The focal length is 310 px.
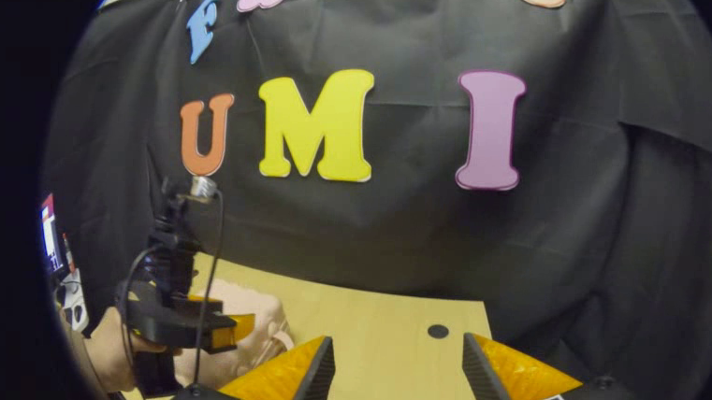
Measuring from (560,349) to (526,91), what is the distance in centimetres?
92.2

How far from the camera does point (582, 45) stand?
0.53 metres

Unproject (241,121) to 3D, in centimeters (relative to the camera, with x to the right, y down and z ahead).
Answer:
(-34.8, -27.7, 86.0)

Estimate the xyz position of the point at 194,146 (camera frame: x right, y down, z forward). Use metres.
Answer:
(-0.566, -0.225, 0.949)

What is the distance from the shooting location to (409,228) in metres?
0.76

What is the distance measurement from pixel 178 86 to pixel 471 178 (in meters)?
1.08

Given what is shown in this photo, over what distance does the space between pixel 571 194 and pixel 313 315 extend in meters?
0.76

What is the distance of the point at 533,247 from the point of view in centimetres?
68.6

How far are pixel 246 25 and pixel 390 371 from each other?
3.842ft

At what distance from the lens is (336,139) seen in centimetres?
76.5

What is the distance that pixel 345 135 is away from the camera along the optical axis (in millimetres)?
754

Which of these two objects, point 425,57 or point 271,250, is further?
point 271,250

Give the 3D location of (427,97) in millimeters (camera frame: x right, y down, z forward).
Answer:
(160, -278, 673)

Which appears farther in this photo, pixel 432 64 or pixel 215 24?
pixel 215 24

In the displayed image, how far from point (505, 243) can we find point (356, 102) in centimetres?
55.2

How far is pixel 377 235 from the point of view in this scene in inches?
31.26

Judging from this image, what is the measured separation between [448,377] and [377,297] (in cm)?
35.7

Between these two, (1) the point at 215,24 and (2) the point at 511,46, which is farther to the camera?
(1) the point at 215,24

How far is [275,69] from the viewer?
78.7cm

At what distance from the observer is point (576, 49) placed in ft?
1.75

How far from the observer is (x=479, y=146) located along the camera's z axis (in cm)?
66.2
